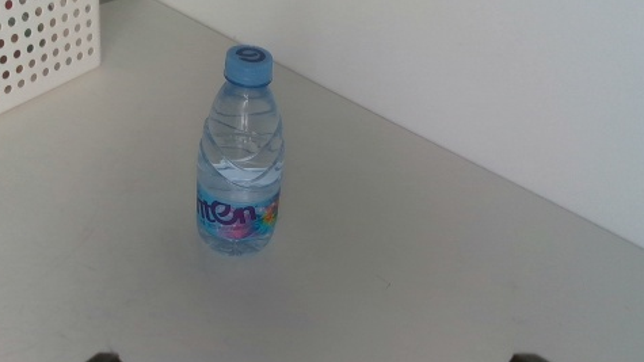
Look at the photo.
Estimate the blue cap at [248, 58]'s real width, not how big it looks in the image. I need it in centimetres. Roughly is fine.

3 cm.

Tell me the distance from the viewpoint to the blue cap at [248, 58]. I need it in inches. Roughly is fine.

16 in.

